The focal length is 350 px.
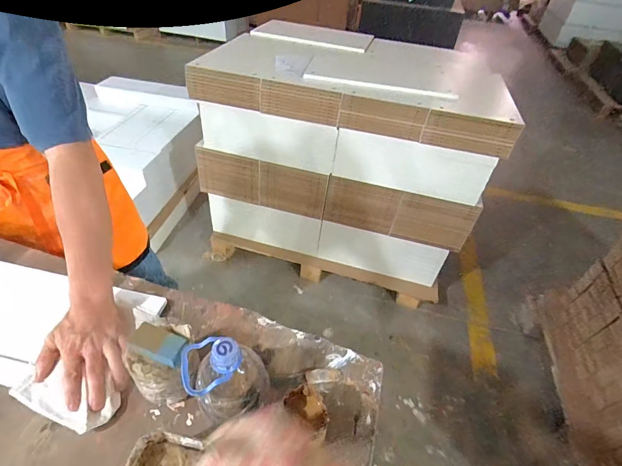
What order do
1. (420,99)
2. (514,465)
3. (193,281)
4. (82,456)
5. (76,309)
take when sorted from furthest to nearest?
(193,281)
(514,465)
(420,99)
(76,309)
(82,456)

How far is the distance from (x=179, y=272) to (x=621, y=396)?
74.01 inches

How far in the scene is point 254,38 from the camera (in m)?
1.75

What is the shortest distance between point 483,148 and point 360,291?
2.596ft

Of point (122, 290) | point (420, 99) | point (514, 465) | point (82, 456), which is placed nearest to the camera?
point (82, 456)

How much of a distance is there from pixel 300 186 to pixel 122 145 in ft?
3.49

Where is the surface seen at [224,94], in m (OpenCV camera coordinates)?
(-0.335, -0.538, 1.357)

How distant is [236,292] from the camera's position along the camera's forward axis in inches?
68.54

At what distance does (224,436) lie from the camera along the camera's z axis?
32.4 cm

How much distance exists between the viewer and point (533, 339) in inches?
63.49

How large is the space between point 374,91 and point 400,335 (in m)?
1.03

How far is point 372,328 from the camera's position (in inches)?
62.70

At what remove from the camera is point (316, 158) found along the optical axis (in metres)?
1.43

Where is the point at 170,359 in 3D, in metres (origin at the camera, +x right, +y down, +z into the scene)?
(-0.178, 0.161, 0.446)

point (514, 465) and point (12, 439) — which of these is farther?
point (514, 465)

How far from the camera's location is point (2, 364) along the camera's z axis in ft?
1.66

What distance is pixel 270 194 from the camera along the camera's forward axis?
159.2 cm

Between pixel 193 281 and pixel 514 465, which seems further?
pixel 193 281

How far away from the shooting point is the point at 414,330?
62.58 inches

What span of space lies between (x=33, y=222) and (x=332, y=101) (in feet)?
3.14

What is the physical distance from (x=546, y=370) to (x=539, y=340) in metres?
0.13

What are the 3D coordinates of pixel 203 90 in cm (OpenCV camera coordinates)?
(-41.8, -55.4, 135.8)

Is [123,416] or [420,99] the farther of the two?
[420,99]
